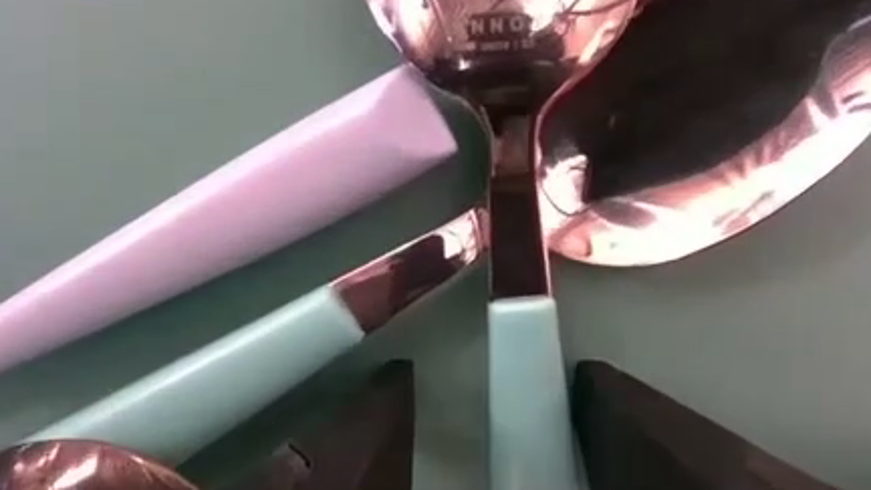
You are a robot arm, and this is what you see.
Question: Are the gripper fingertips closer than 100 millimeters to the pale-handled spoon @ (323, 168)? True or false?
Answer: True

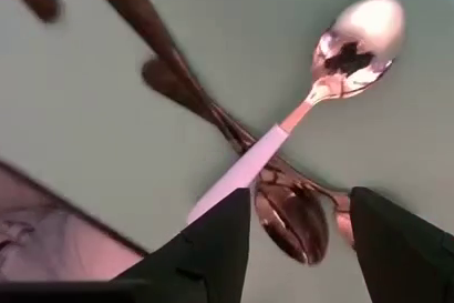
Question: Are the gripper fingertips closer than 40 millimeters to the spoon @ (357, 51)? True or false?
Answer: False

